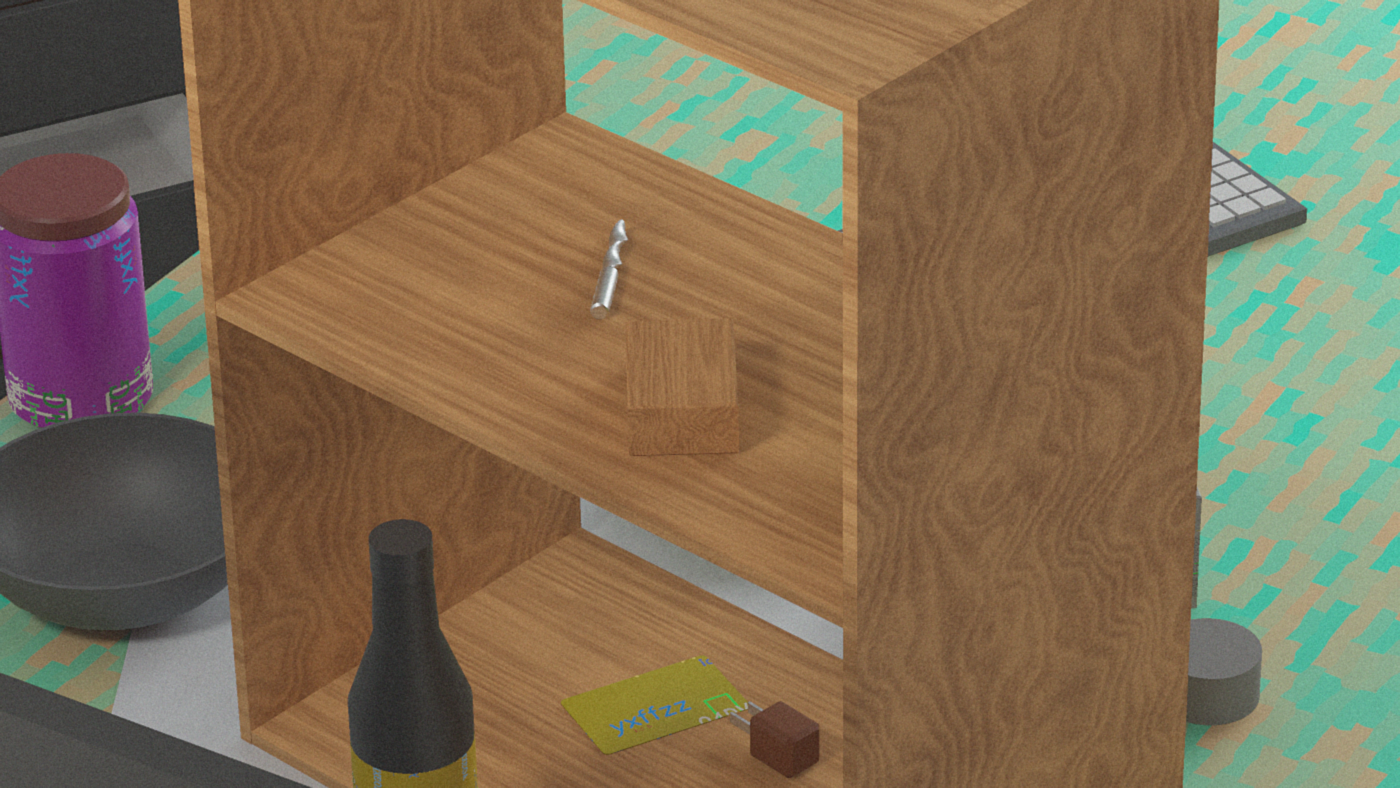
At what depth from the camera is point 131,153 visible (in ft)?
13.346

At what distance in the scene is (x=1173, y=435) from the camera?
7.481 ft

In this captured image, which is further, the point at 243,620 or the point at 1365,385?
the point at 1365,385

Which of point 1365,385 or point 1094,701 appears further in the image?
point 1365,385

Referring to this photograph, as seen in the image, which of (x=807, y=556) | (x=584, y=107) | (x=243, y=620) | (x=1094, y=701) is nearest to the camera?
(x=807, y=556)

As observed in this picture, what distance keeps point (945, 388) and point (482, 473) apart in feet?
1.690

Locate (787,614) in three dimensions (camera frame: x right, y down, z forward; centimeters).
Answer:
(4.7, 11.9, 260.3)

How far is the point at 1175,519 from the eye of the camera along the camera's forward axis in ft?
7.579

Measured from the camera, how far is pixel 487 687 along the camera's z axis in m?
2.538

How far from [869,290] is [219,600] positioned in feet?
2.249

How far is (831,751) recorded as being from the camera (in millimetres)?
2486

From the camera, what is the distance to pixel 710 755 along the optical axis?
2484 millimetres

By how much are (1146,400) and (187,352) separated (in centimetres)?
78.0

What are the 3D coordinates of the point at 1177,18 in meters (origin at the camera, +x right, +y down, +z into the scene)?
(0.213, -0.167, 2.151)

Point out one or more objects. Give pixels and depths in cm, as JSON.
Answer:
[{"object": "block", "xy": [682, 387], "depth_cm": 224.1}, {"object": "jar", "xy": [71, 291], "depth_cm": 271.0}]

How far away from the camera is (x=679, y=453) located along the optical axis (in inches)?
88.29

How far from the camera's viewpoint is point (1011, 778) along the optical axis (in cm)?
228.1

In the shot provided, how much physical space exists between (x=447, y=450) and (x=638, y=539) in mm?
162
